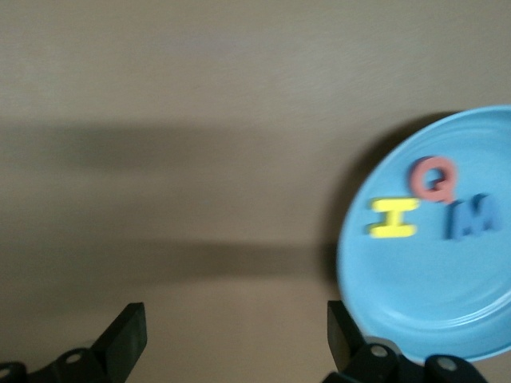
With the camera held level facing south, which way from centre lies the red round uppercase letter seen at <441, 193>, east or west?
west
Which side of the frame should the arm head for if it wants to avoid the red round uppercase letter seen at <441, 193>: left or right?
left
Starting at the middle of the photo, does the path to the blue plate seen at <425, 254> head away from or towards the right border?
towards
